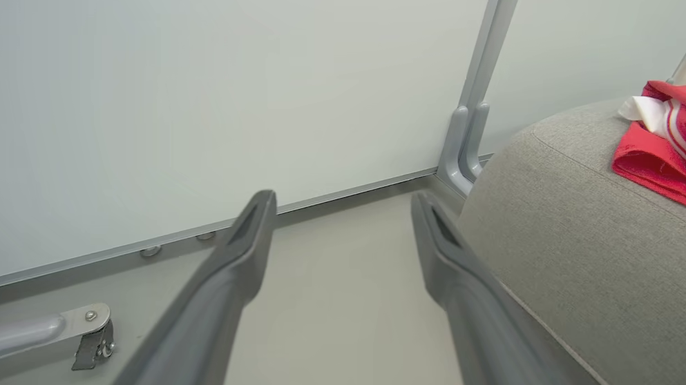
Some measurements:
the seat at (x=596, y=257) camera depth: 38 centimeters
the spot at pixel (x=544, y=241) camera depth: 43 centimeters
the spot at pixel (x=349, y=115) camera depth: 60 centimeters
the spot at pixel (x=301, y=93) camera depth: 53 centimeters
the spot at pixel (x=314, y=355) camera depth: 51 centimeters
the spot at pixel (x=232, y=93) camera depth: 48 centimeters
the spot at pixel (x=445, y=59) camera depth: 63 centimeters
